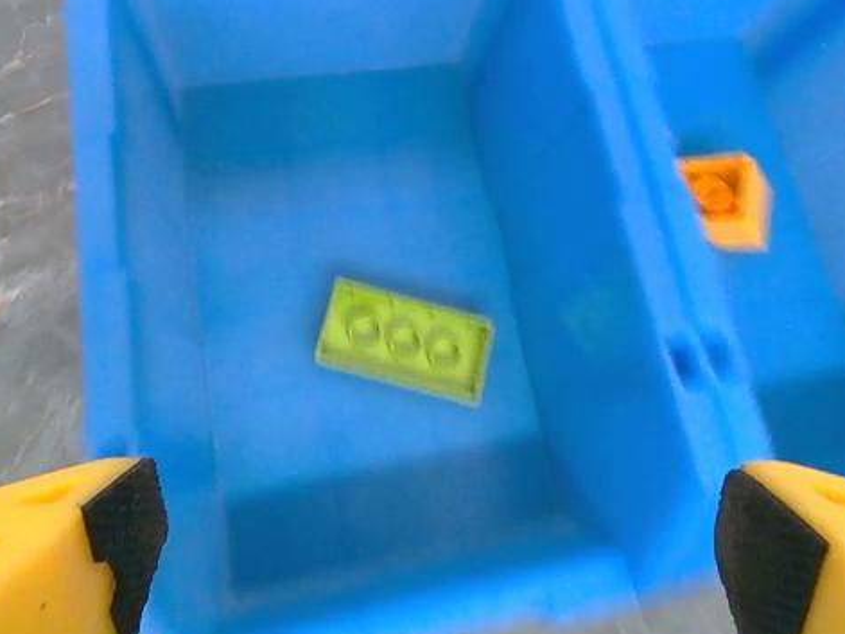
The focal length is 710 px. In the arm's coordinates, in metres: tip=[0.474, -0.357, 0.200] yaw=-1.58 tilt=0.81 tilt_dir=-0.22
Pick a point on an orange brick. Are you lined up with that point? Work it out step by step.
Orange brick: pixel (727, 196)
Going straight down, the gripper lands at: (342, 483)
Error right in the picture ≈ 0.161 m
Error up in the picture ≈ 0.115 m
Picture right, in the arm's axes = (cos(yaw), sin(yaw)) = (cos(-1.58), sin(-1.58)) = (-0.009, -1.000)
Picture up, in the arm's axes = (-sin(yaw), cos(yaw)) = (1.000, -0.009)
Move = error right × picture right + error up × picture up = 0.161 × (-0.009, -1.000) + 0.115 × (1.000, -0.009) = (0.114, -0.162) m
Target = tip + move = (0.474, -0.357) + (0.114, -0.162) = (0.588, -0.519) m
Distance to move = √(0.114² + (-0.162)²) = 0.198 m
Lined up (within 0.02 m)? 0.198 ≥ 0.02, so no
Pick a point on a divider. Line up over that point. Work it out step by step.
Divider: pixel (612, 157)
Going straight down, the gripper lands at: (342, 483)
Error right in the picture ≈ 0.065 m
Error up in the picture ≈ 0.087 m
Picture right, in the arm's axes = (cos(yaw), sin(yaw)) = (cos(-1.58), sin(-1.58)) = (-0.009, -1.000)
Picture up, in the arm's axes = (-sin(yaw), cos(yaw)) = (1.000, -0.009)
Move = error right × picture right + error up × picture up = 0.065 × (-0.009, -1.000) + 0.087 × (1.000, -0.009) = (0.086, -0.066) m
Target = tip + move = (0.474, -0.357) + (0.086, -0.066) = (0.560, -0.423) m
Distance to move = √(0.086² + (-0.066)²) = 0.108 m
Lined up already (within 0.02 m)? 0.108 ≥ 0.02, so no
